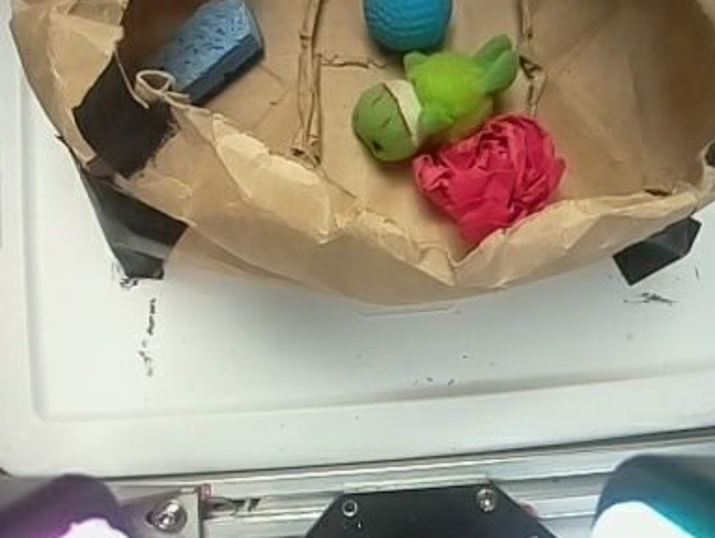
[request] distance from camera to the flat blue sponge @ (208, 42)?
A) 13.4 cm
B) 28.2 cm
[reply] B) 28.2 cm
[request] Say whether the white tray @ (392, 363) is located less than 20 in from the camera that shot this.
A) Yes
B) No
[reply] A) Yes
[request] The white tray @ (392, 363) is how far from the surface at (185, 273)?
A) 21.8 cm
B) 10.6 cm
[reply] B) 10.6 cm
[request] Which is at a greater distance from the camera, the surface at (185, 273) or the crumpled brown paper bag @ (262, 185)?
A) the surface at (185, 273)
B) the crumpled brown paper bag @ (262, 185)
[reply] A) the surface at (185, 273)
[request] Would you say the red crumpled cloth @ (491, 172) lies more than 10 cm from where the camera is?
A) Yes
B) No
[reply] A) Yes
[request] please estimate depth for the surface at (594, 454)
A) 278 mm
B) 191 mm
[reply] A) 278 mm
